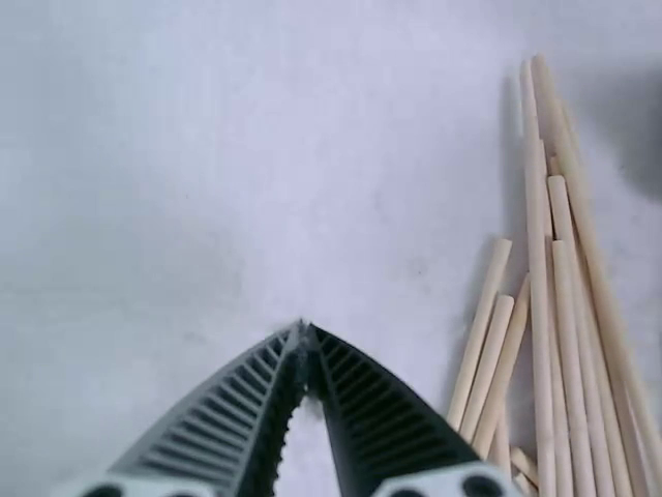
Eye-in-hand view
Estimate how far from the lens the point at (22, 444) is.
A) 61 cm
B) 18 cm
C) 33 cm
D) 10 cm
B
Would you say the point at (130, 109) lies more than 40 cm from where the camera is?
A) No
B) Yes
A
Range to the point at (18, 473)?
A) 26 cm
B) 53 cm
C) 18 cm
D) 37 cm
C
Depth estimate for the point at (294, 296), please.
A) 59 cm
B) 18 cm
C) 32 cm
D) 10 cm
B
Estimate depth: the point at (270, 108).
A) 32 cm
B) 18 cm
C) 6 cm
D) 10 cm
B
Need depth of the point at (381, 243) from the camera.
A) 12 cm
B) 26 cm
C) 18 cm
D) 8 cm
C
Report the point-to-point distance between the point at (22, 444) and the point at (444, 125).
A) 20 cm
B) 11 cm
A
